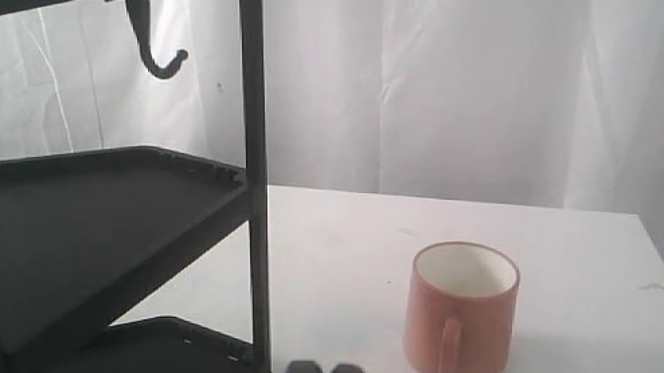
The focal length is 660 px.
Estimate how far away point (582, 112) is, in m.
0.828
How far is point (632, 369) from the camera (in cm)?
55.2
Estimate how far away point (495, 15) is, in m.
0.781
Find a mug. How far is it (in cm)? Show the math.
Position in the image: (463, 298)
Edge pixels: (408, 308), (512, 321)
Size in pixels = sqrt((512 - 408)**2 + (321 - 308)**2) = 105 px
Actual size ~ 7.9 cm
Distance from the camera = focal length * actual size / size in pixels = 660 * 7.9 / 105 = 49.7 cm
